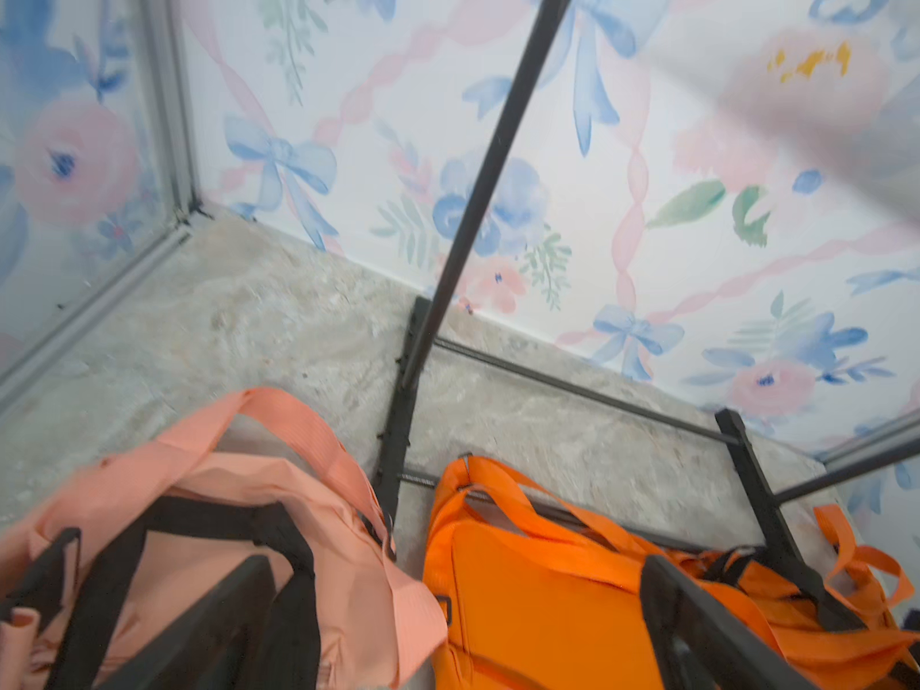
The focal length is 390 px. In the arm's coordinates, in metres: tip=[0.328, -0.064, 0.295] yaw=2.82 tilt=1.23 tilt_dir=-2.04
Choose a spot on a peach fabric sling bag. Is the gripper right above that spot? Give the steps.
Peach fabric sling bag: at (379, 614)
Spot straight below the gripper: (325, 668)
Error right in the image ≈ 0.030 m
Error up in the image ≈ 0.029 m
Image right, in the arm's axes = (cos(yaw), sin(yaw)) = (cos(2.82), sin(2.82)) = (-0.949, 0.316)
Image up, in the arm's axes = (-sin(yaw), cos(yaw)) = (-0.316, -0.949)
Move = error right × image right + error up × image up = 0.030 × (-0.949, 0.316) + 0.029 × (-0.316, -0.949) = (-0.038, -0.018) m
New position = tip + move = (0.328, -0.064) + (-0.038, -0.018) = (0.290, -0.082) m
Distance to move = √((-0.038)² + (-0.018)²) = 0.042 m
Lined up (within 0.02 m)? 0.042 ≥ 0.02, so no
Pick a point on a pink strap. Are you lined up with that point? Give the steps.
Pink strap: at (287, 418)
Spot straight below the gripper: (325, 668)
Error right in the image ≈ -0.074 m
Error up in the image ≈ 0.179 m
Image right, in the arm's axes = (cos(yaw), sin(yaw)) = (cos(2.82), sin(2.82)) = (-0.949, 0.316)
Image up, in the arm's axes = (-sin(yaw), cos(yaw)) = (-0.316, -0.949)
Move = error right × image right + error up × image up = -0.074 × (-0.949, 0.316) + 0.179 × (-0.316, -0.949) = (0.014, -0.193) m
New position = tip + move = (0.328, -0.064) + (0.014, -0.193) = (0.342, -0.257) m
Distance to move = √(0.014² + (-0.193)²) = 0.194 m
Lined up (within 0.02 m)? 0.194 ≥ 0.02, so no
